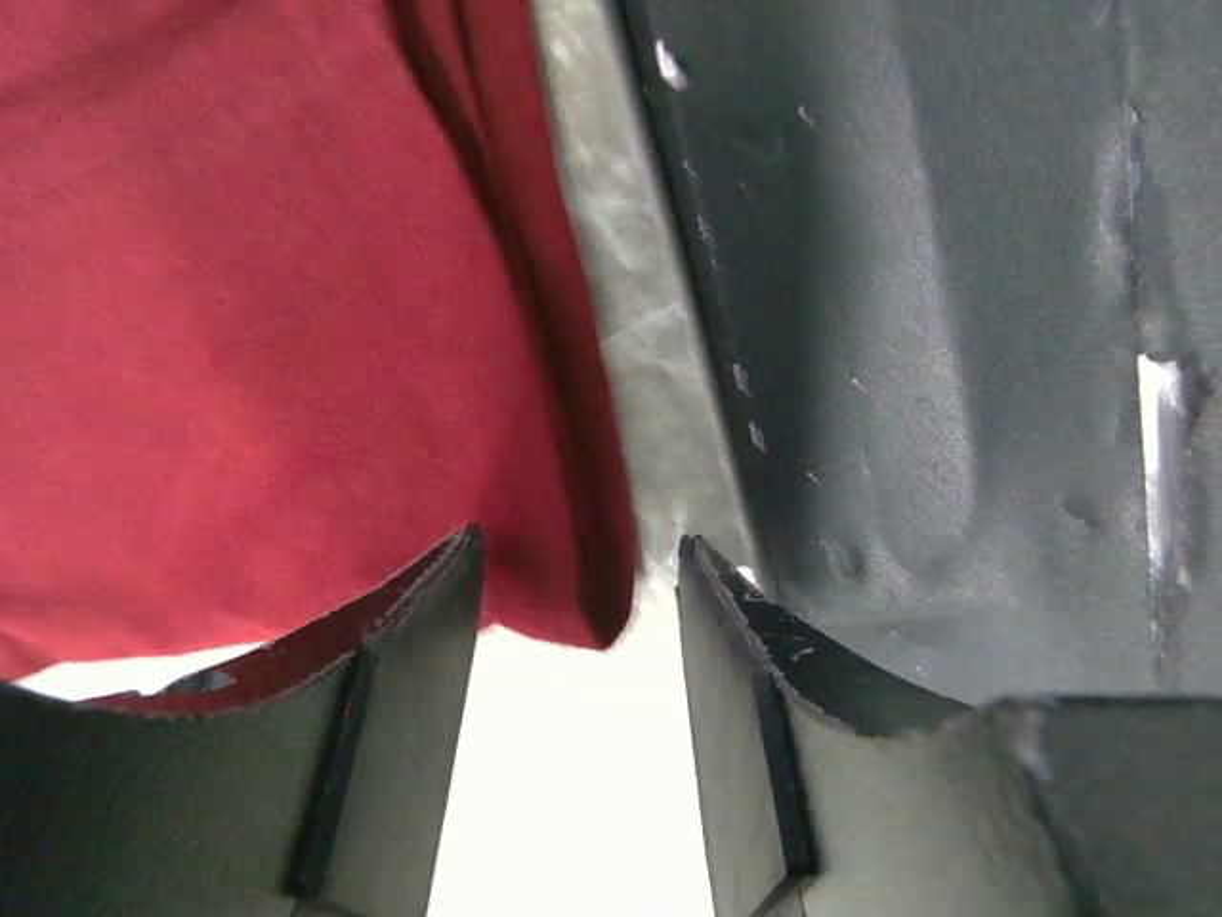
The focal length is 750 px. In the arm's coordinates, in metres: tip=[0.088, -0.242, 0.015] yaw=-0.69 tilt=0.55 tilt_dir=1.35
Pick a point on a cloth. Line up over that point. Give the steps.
Cloth: pixel (298, 342)
Where the gripper would land: (587, 537)
Error right in the picture ≈ -0.061 m
Error up in the picture ≈ 0.036 m
Picture right, in the arm's axes = (cos(yaw), sin(yaw)) = (cos(-0.69), sin(-0.69)) = (0.771, -0.637)
Picture up, in the arm's axes = (-sin(yaw), cos(yaw)) = (0.637, 0.771)
Move = error right × picture right + error up × picture up = -0.061 × (0.771, -0.637) + 0.036 × (0.637, 0.771) = (-0.024, 0.067) m
Target = tip + move = (0.088, -0.242) + (-0.024, 0.067) = (0.064, -0.175) m
Distance to move = √((-0.024)² + 0.067²) = 0.071 m
Already lined up (within 0.02 m)? 0.071 ≥ 0.02, so no
